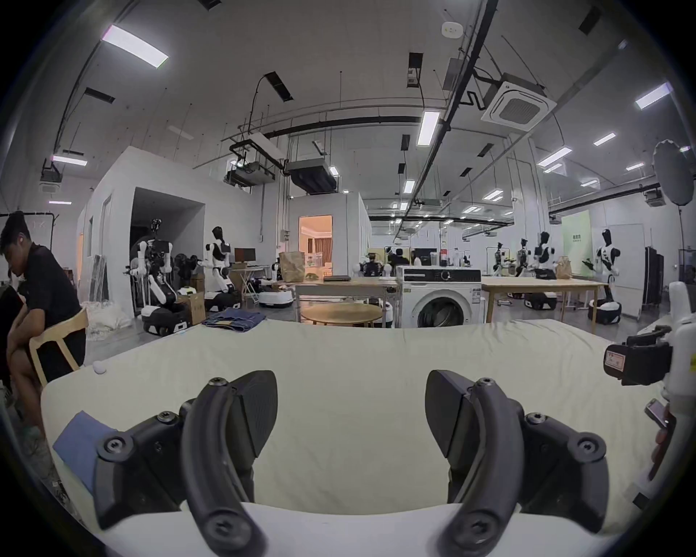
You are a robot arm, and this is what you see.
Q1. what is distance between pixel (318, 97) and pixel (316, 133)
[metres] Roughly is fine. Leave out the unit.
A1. 2.32

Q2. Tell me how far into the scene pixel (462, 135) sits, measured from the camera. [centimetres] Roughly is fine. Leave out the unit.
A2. 510

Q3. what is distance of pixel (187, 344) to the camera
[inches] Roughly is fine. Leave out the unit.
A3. 24

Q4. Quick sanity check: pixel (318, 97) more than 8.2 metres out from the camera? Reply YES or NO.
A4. NO

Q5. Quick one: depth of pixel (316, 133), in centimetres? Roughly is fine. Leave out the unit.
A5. 557

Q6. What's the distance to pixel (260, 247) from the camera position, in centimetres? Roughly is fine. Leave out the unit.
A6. 597

